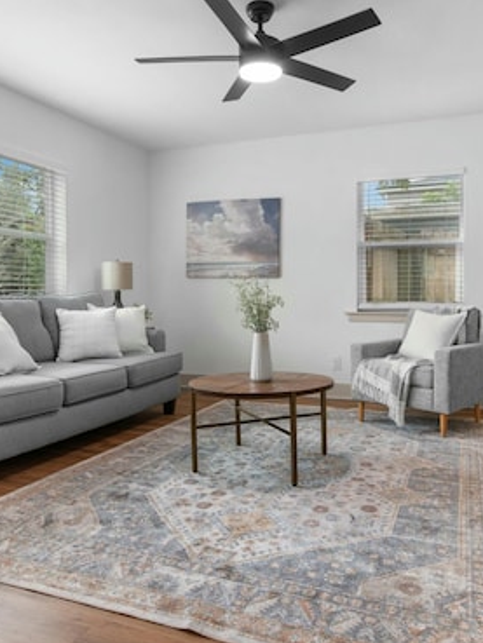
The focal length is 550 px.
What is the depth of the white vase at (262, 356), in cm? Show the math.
Opposite edges: (261, 331), (261, 381)
Real size ≈ 29.7 cm
Size in pixels = 381 − 331 = 50 px
Depth = focal length × real size ÷ size in pixels = 550 × 29.7 ÷ 50 = 326.7 cm
